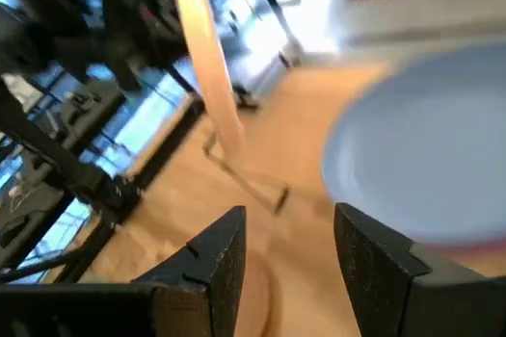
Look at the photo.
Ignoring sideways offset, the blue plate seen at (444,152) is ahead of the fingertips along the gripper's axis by 0.14 metres.
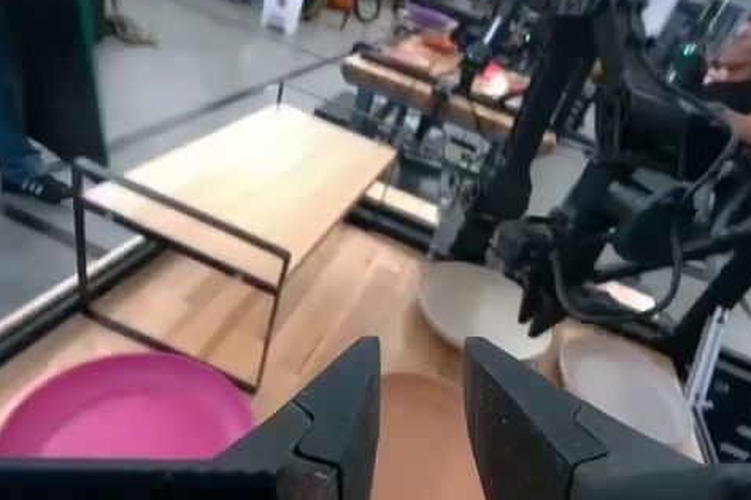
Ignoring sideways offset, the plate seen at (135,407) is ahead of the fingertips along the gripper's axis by 0.29 metres.
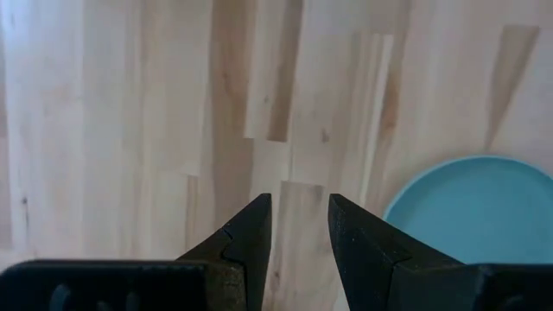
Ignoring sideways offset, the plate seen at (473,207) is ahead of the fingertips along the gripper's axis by 0.15 metres.
